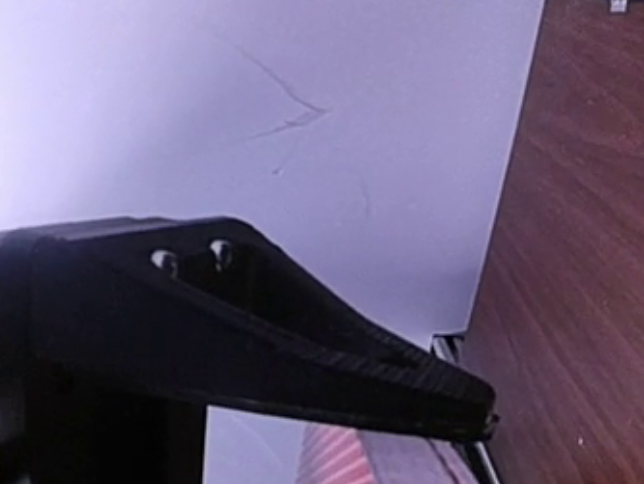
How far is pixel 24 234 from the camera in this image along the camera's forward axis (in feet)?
0.353

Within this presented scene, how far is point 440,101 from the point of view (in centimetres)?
51.8

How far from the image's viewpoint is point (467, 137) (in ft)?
1.747

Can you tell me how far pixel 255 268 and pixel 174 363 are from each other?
0.044 meters

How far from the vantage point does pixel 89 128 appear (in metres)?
0.512

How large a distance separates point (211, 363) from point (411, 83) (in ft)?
1.456

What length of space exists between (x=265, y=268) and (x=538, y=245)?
1.055 ft

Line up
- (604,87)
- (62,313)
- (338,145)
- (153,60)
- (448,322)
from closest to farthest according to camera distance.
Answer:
(62,313) < (604,87) < (153,60) < (338,145) < (448,322)

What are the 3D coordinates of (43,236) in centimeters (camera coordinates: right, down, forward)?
(-4.7, -0.2, 10.5)

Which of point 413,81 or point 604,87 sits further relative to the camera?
point 413,81

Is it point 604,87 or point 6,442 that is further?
point 604,87

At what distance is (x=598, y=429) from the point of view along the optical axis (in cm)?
32.7

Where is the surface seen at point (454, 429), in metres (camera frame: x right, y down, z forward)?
(0.022, 0.031, 0.103)

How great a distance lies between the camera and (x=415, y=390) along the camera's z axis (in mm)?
102

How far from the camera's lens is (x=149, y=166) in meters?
0.531

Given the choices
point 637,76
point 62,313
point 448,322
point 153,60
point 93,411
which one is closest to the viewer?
point 62,313

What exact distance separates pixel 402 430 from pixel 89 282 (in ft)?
0.186

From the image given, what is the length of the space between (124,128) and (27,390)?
0.440 metres

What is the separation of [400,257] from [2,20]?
39.8 cm

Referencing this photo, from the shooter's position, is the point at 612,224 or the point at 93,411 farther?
the point at 612,224

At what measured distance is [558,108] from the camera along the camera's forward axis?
40.9 centimetres

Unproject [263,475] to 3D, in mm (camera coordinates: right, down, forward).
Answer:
(-65, 244, 660)

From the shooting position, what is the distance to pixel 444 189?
554 mm
